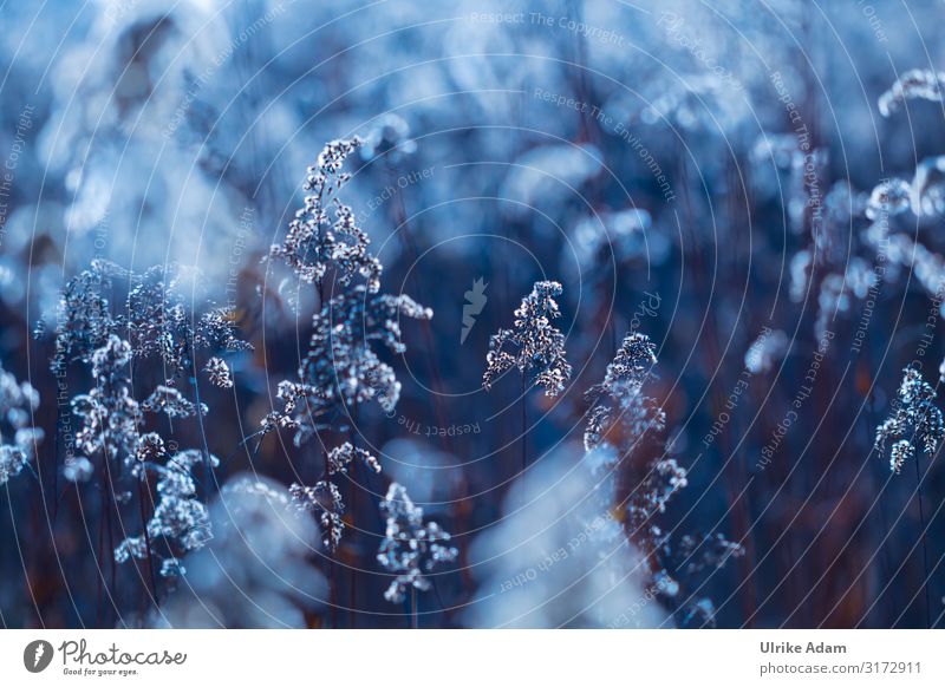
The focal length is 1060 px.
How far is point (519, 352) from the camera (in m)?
0.547
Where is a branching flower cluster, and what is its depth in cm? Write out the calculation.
Position in the image: (124, 412)
Endpoints: (119, 268), (164, 575)
Size in pixels = sqrt((164 - 119)^2 + (575 - 268)^2) = 310 px
Real size ≈ 16.0 cm
Depth = focal length * real size / size in pixels = 1060 * 16.0 / 310 = 54.7 cm
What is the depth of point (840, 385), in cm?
54.9
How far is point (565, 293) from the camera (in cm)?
54.9
